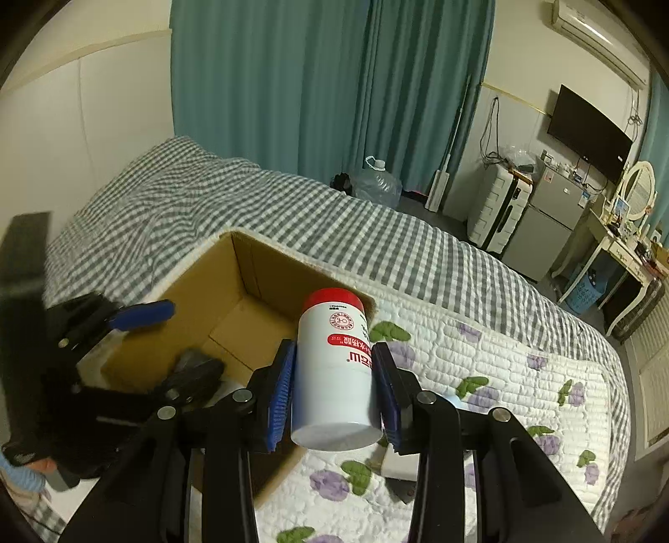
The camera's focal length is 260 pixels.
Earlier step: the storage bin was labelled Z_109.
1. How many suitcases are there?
One suitcase
2. In this picture, how far from the camera is the point at column 502, row 404? Answer in cm.
27.1
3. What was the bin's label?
Z_109
4. The floral quilt located at column 499, row 339 to the point at column 131, row 164, how far? Answer in cm.
100.7
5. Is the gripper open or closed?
Partly open, around an object
6. More than 40 centimetres between the camera and the floral quilt located at column 499, row 339? Write 1 for yes and 0 for no.
0
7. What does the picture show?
A gripper holds a white bottle with a red cap near an open cardboard box on a bed, with a suitcase, small fridge, TV and dressing table in the background.
8. Please tell me the depth of the red cap located at column 333, row 298 as seen from the camera. Answer in cm.
12.4
